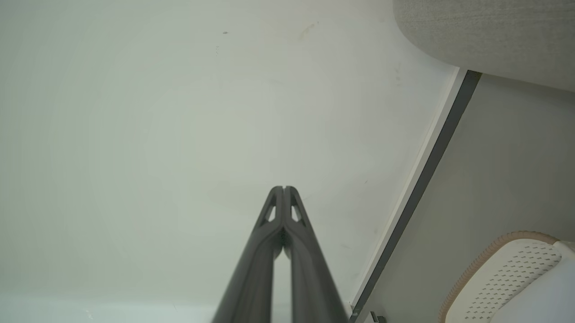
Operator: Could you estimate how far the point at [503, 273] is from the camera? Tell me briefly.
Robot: The camera is 0.339 meters from the point at [503, 273].
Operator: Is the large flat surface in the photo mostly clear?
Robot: Yes, it's mostly clear.
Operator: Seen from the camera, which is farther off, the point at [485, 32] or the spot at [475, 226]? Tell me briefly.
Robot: The spot at [475, 226] is deeper.
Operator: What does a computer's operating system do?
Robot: It manages the computer's hardware and lets other programs run on it.
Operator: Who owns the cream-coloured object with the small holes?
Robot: The photo doesn't show who owns it, so I can't tell.
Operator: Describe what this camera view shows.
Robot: A dark two-fingered gripper points over a pale, mostly bare surface with a few faint marks. A dark strip runs along the surface's edge, with a grey area beyond it. A rounded grey shape is at the upper right, and a cream-coloured object with rows of small holes and a tan rim is at the lower right.
